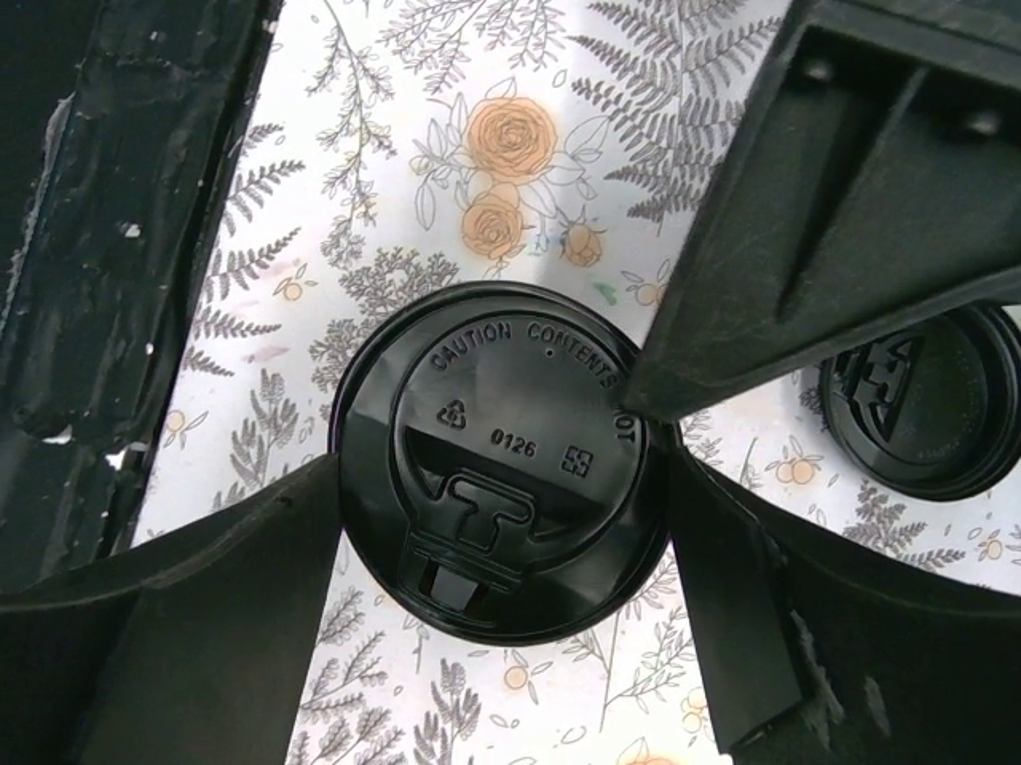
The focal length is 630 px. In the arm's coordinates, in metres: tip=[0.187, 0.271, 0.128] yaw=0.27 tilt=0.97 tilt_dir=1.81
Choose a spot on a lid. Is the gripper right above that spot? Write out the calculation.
Lid: at (501, 485)
Where the gripper would land: (505, 470)
Offset right in the image ≈ -0.001 m
Offset up in the image ≈ -0.003 m
Image right, in the arm's axes = (cos(yaw), sin(yaw)) = (cos(0.27), sin(0.27)) = (0.964, 0.267)
Image up, in the arm's axes = (-sin(yaw), cos(yaw)) = (-0.267, 0.964)
Move = offset right × image right + offset up × image up = -0.001 × (0.964, 0.267) + (-0.003) × (-0.267, 0.964) = (0.000, -0.003) m
Goal = tip + move = (0.187, 0.271) + (0.000, -0.003) = (0.187, 0.268) m
Distance to move = √(0.000² + (-0.003)²) = 0.003 m
Lined up (within 0.02 m)? 0.003 < 0.02, so yes
